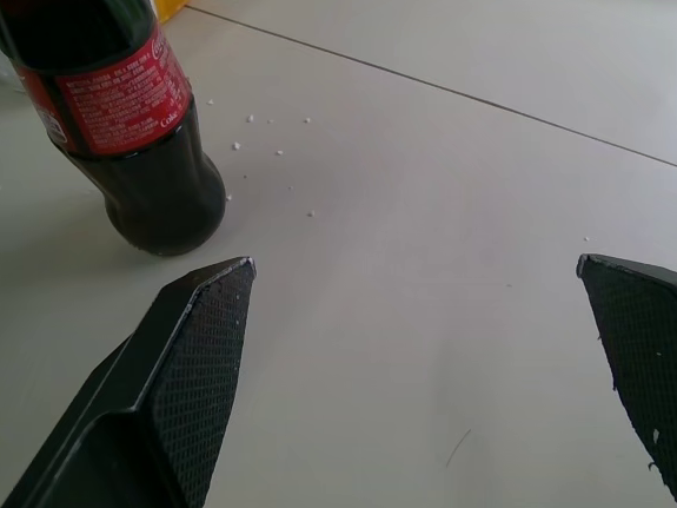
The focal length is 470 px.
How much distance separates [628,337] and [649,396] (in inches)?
0.43

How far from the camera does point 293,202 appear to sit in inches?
9.92

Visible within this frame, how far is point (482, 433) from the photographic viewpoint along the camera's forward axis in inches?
7.40

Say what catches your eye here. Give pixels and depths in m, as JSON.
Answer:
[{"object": "lone bottle", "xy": [118, 105], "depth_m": 0.156}]

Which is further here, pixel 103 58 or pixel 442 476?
pixel 442 476

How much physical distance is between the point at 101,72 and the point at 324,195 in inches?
5.14

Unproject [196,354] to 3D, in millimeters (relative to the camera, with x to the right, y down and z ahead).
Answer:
(-21, 15, 71)

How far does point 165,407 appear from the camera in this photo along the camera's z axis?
0.203 ft

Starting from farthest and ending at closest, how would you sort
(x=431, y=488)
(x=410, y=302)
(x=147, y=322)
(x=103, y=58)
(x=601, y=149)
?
(x=601, y=149) > (x=410, y=302) > (x=431, y=488) > (x=103, y=58) > (x=147, y=322)

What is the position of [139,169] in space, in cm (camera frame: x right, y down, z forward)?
(-7.6, -3.3, 17.9)

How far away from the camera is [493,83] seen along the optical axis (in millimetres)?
318

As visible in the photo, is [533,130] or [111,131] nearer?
[111,131]

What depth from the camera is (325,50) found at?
323mm

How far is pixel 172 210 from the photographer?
0.21 meters

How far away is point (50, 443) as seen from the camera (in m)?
0.06

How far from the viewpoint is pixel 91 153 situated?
0.17m

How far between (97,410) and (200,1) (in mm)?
357

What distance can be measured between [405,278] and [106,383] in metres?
0.18
